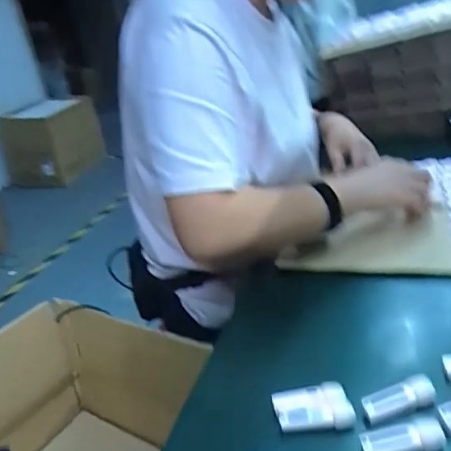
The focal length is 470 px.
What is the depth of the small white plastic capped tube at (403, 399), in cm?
40.7
